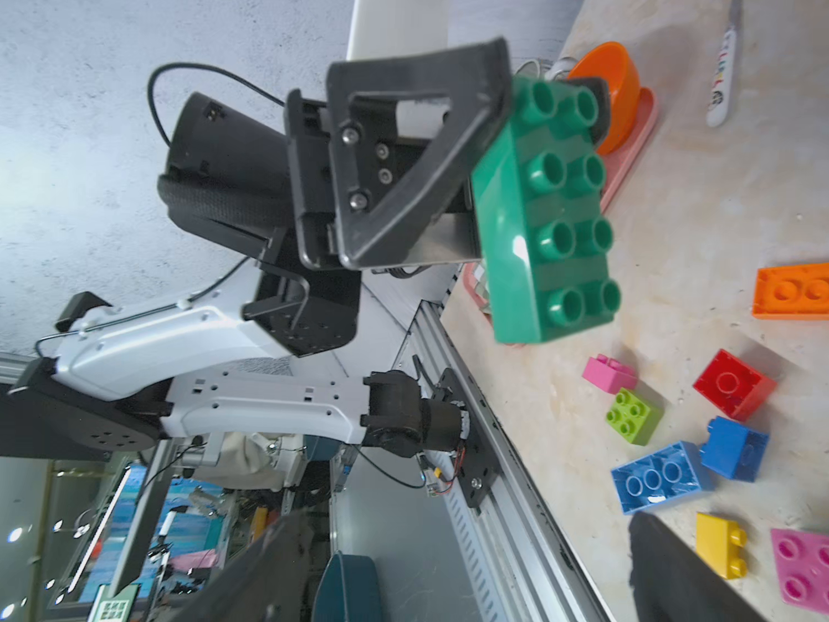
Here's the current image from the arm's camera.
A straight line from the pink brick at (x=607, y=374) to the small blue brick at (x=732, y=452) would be 0.11m long.
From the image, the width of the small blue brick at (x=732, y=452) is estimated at 0.04m.
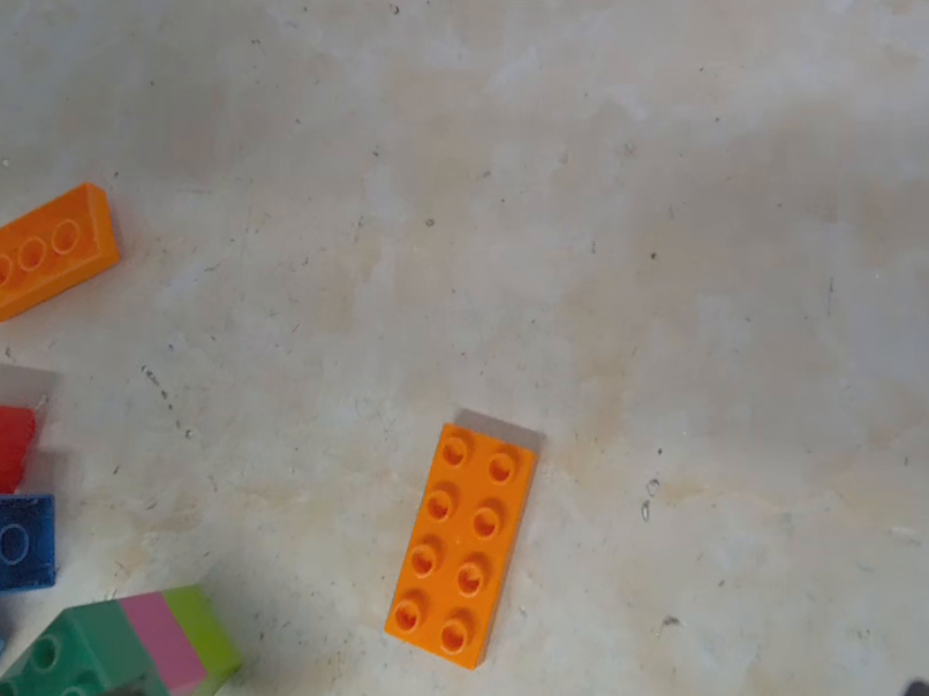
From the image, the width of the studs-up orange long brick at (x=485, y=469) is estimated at 0.03m.
